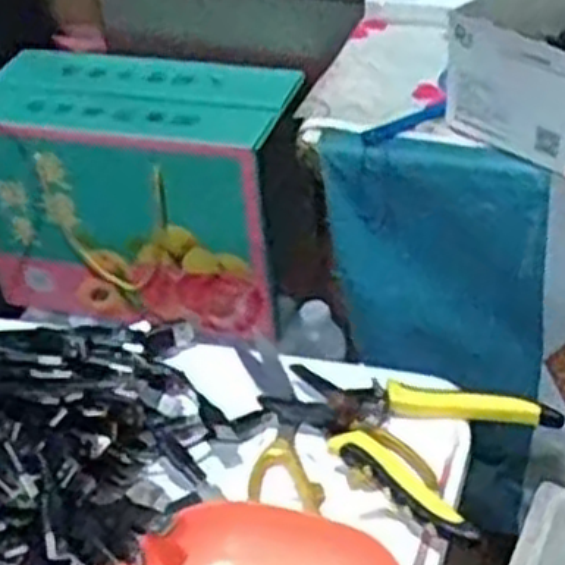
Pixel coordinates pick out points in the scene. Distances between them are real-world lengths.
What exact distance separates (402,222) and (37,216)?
0.43 metres

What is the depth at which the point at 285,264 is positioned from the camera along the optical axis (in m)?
1.11

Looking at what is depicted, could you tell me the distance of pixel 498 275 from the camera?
0.84 metres

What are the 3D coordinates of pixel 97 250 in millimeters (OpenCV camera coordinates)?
(-188, -32, 1079)

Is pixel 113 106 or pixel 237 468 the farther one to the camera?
pixel 113 106

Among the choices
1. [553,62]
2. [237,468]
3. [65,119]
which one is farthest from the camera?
[65,119]

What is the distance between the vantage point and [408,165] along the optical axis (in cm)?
79.7

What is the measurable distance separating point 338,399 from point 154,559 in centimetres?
14.0

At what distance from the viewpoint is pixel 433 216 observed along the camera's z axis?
812 mm

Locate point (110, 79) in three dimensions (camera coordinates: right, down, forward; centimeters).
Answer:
(-17.0, -20.0, 106.2)

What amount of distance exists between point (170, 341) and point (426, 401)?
0.555ft

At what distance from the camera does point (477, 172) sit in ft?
2.55

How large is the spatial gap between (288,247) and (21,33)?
35.5 cm

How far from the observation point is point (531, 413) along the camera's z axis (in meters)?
0.58

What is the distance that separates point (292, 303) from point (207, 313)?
105 mm

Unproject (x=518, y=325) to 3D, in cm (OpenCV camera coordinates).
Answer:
(20.1, 3.6, 87.3)

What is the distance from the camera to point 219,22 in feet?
3.56

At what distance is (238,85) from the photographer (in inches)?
40.84

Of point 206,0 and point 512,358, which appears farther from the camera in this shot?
point 206,0

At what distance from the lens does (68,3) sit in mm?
1140

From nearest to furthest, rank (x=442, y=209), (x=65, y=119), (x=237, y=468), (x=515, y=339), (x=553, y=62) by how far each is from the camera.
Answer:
1. (x=237, y=468)
2. (x=553, y=62)
3. (x=442, y=209)
4. (x=515, y=339)
5. (x=65, y=119)

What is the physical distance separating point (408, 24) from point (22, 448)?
0.56m

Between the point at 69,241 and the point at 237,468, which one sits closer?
the point at 237,468
